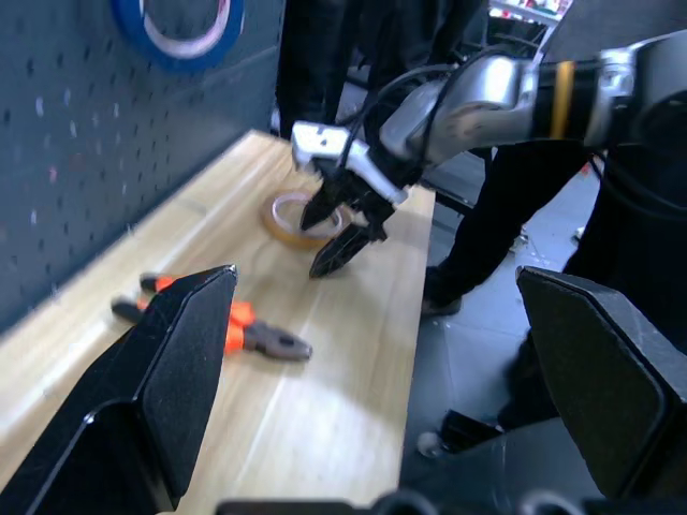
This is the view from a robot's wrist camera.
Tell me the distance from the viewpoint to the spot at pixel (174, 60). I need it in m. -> Approximately 0.339 metres
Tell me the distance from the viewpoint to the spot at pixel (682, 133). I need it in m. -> Approximately 0.294 metres
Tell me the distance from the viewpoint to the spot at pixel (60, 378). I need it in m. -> Approximately 0.283 metres
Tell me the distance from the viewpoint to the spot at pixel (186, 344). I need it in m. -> Approximately 0.075 metres
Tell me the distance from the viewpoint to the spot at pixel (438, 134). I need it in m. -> Approximately 0.355 metres
